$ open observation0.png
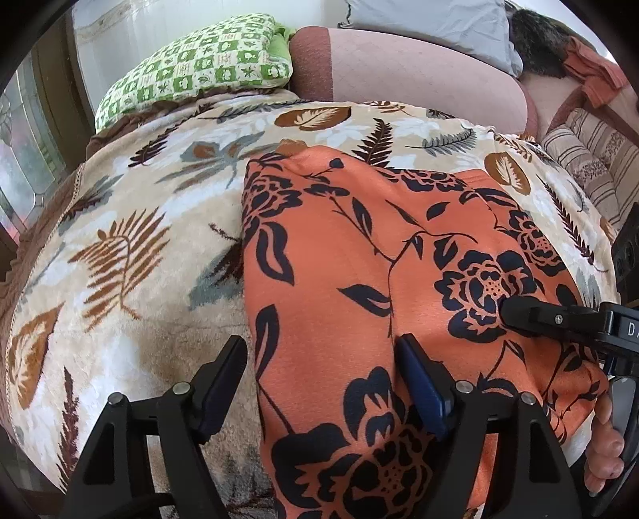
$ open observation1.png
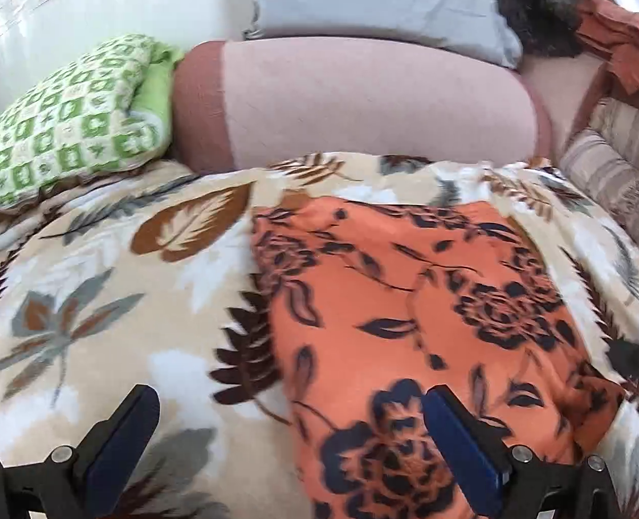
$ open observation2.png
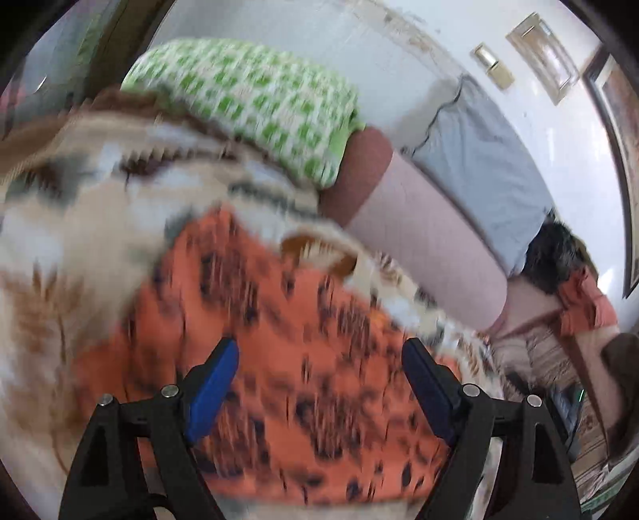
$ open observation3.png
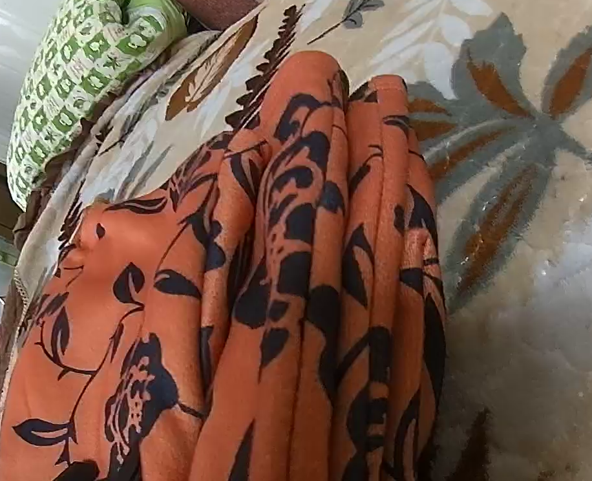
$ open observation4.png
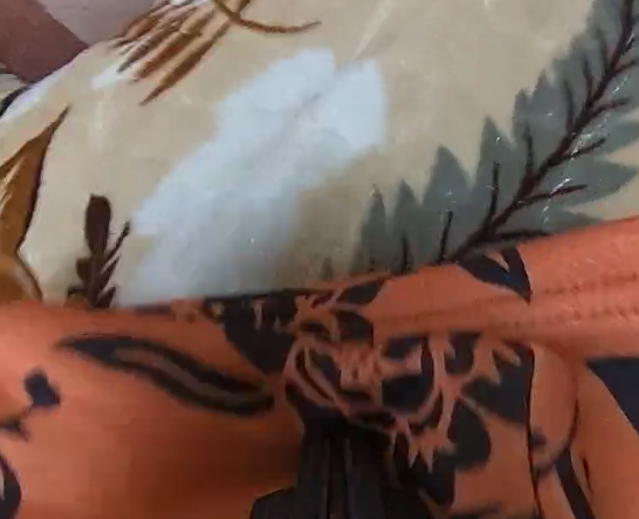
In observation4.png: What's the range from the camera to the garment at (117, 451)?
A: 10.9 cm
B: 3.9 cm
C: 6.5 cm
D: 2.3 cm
A
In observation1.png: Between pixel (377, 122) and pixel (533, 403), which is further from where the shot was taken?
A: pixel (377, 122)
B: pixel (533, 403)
A
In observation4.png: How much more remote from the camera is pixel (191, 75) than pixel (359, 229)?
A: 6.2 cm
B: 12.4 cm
A
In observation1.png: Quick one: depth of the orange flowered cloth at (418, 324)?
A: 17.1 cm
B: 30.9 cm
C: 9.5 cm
A
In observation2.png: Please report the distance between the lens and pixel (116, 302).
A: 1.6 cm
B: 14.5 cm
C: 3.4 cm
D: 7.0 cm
B
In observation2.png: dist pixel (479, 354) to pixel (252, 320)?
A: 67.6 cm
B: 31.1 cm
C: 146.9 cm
A
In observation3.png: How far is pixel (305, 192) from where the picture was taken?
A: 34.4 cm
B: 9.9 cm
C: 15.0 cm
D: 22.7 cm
B
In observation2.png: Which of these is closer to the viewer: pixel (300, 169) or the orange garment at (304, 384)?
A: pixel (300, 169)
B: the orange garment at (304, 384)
B
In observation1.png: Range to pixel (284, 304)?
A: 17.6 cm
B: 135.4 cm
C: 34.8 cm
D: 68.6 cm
A
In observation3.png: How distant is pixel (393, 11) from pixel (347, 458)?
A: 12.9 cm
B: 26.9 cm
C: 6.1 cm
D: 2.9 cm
B
